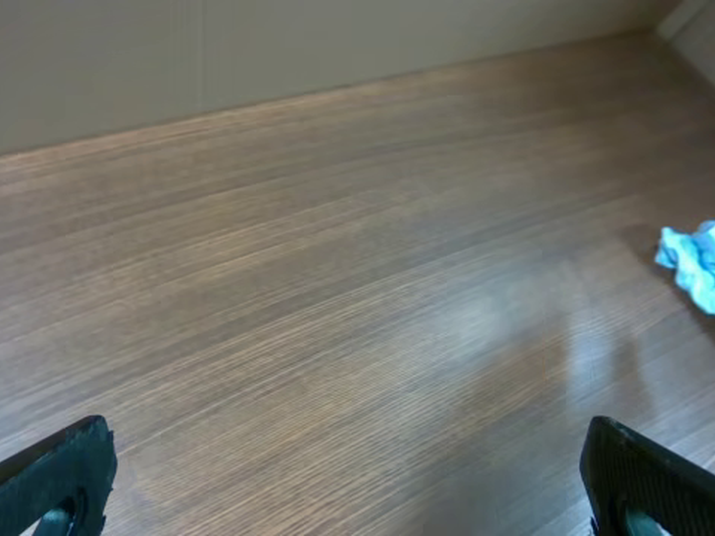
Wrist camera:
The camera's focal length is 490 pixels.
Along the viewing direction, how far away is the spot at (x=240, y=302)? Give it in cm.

39.6 cm

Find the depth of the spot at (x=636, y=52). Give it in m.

0.737 m

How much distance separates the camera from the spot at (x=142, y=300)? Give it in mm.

378 mm

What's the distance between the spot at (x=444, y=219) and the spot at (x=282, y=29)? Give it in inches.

9.3 in

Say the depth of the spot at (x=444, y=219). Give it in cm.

48.9 cm

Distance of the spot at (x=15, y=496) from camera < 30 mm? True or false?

false

